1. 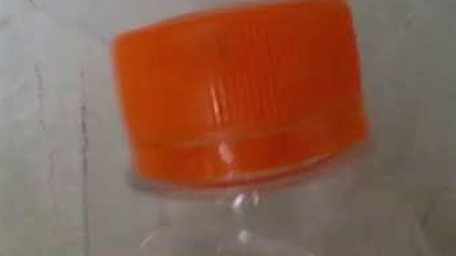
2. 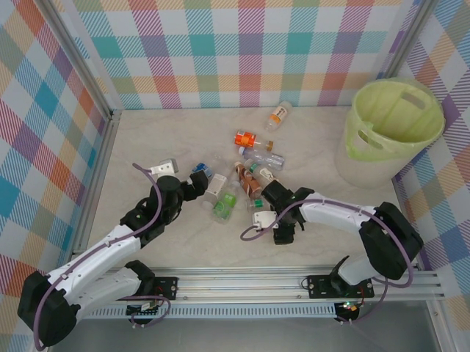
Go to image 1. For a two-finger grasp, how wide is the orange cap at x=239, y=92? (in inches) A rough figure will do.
~1 in
